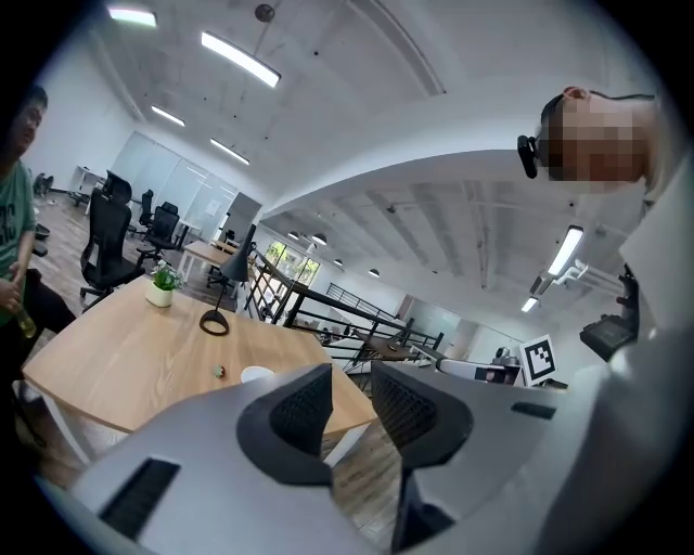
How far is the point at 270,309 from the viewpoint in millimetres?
1681

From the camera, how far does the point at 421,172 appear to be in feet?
3.140

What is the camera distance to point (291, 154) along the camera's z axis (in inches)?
137.89

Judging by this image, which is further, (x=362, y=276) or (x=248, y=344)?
(x=362, y=276)

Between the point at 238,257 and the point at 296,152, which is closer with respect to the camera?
the point at 238,257

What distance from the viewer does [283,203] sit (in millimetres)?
3317

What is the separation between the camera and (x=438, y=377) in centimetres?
7.6

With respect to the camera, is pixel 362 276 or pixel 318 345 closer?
pixel 318 345

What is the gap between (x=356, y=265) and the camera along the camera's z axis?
6925 mm

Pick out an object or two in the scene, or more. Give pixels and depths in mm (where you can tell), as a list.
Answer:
- strawberry [220,372]: 425 mm
- plate [257,374]

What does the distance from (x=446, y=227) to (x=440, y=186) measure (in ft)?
3.865

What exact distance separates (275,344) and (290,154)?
4666 millimetres

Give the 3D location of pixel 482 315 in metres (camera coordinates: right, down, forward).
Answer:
(4.456, 1.229, 4.534)

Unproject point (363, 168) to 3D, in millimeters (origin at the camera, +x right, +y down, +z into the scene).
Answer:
(135, -1027, 1336)

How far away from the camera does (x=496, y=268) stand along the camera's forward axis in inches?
136.19

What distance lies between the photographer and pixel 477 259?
3.643m

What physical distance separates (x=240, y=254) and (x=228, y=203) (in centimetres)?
523.4

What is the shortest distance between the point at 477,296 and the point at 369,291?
417.0 centimetres
